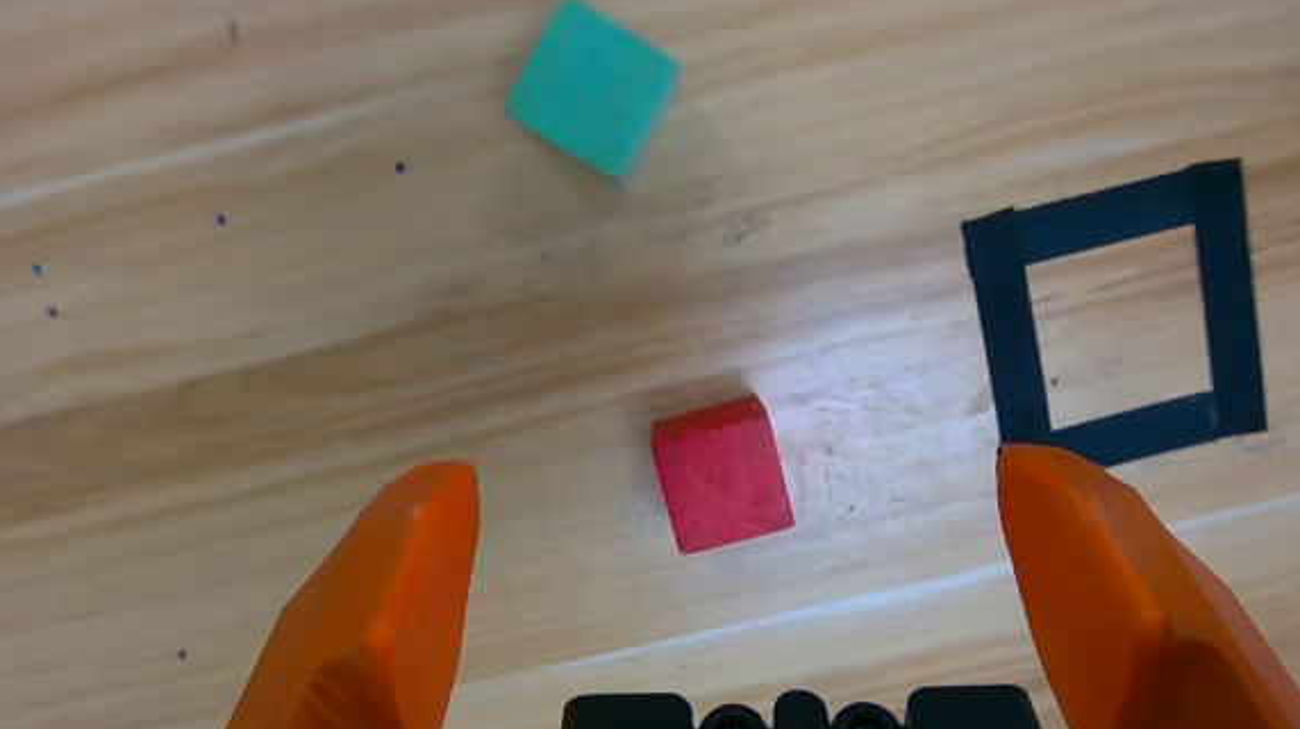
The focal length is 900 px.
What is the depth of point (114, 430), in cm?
33.0
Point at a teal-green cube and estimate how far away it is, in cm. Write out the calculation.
Position in the image: (592, 89)
Edges: (532, 52), (658, 124)
Apparent span = √((658 − 532)² + (124 − 52)²) = 145 px
Physical span ≈ 4.3 cm
Depth = focal length × physical span / apparent span = 900 × 4.3 / 145 = 26.7 cm
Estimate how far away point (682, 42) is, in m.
0.31
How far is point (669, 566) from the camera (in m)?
0.34
